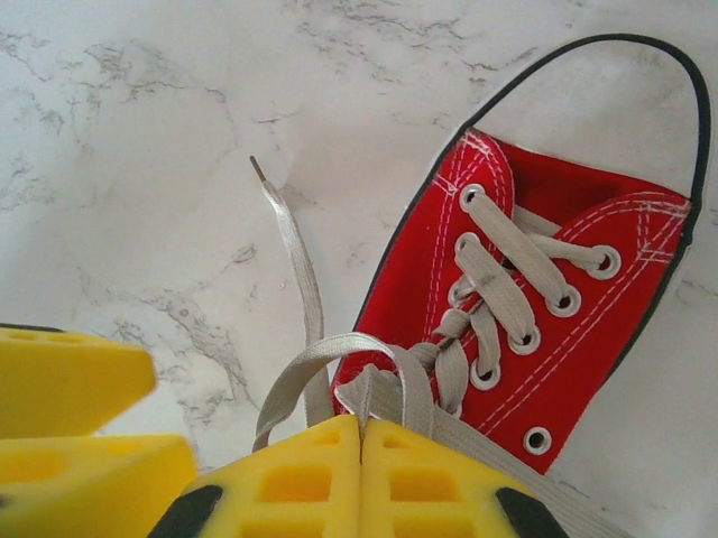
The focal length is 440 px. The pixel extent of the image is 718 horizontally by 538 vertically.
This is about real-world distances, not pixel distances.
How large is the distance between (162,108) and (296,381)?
0.196 m

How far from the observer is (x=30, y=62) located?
1.027 ft

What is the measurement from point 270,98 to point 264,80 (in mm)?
13

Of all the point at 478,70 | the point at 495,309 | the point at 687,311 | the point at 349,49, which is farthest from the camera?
the point at 349,49

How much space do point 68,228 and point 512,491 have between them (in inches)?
11.40

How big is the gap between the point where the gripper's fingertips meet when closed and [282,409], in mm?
65

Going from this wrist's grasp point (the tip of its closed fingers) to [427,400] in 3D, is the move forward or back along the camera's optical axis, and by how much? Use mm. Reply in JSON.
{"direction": "forward", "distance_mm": 20}

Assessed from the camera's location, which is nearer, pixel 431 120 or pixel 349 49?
pixel 431 120

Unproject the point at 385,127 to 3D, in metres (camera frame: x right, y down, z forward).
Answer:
(0.012, -0.067, 0.204)

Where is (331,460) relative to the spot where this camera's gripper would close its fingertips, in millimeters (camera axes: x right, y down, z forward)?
(-5, -5, -21)

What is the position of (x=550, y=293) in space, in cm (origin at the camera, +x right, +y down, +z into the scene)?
(5.5, 0.6, 12.6)

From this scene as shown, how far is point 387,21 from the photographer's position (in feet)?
0.703

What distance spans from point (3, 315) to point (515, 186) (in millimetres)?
305

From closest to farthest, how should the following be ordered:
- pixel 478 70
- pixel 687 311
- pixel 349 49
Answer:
pixel 687 311
pixel 478 70
pixel 349 49

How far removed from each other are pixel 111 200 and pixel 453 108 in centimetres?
20.0

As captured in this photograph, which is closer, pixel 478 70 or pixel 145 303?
pixel 478 70

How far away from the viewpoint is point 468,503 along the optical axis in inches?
2.39

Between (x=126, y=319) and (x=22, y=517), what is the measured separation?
0.644 feet

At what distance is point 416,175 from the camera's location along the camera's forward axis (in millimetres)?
194

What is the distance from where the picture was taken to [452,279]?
0.142 metres

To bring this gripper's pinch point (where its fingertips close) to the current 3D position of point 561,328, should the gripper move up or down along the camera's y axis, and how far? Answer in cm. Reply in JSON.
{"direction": "up", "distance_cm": 2.0}

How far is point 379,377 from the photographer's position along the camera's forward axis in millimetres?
123

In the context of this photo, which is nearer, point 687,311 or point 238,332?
point 687,311

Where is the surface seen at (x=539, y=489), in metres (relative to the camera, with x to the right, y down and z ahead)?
(0.052, 0.063, 0.127)

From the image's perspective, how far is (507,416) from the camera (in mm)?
126

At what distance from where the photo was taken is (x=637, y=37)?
172 mm

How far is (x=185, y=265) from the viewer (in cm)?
22.9
